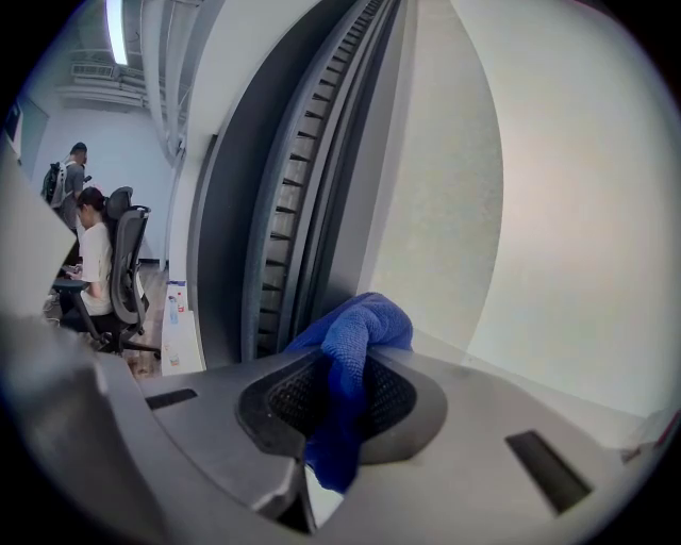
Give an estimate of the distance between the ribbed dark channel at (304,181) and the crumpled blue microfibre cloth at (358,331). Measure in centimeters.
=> 8.9 centimeters
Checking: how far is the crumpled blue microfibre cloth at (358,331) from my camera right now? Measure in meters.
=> 0.089 meters
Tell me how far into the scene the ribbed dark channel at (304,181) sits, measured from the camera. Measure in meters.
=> 0.079 meters
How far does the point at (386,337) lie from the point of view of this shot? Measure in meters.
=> 0.100 meters
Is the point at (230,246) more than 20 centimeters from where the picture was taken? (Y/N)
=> N
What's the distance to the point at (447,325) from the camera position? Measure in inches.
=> 3.8 inches
